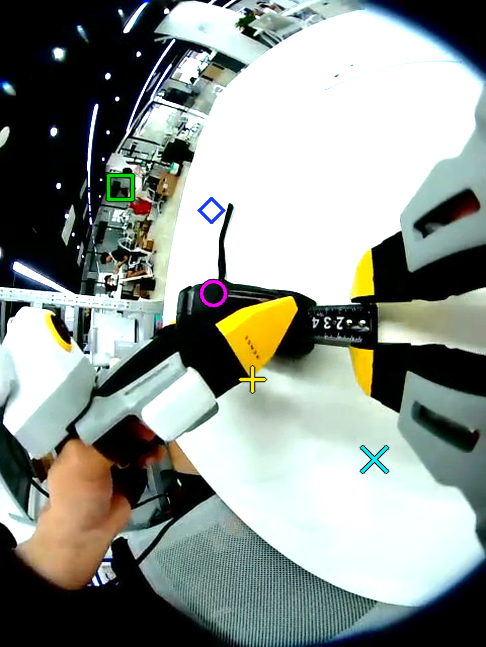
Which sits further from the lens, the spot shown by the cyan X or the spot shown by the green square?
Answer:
the spot shown by the green square
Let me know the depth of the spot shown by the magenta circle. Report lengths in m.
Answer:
0.122 m
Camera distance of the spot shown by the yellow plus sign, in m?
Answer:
0.204 m
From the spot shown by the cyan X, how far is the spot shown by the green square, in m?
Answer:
6.775 m
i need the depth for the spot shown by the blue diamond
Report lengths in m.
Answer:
0.313 m
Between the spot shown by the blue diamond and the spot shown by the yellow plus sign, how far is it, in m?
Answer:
0.268 m
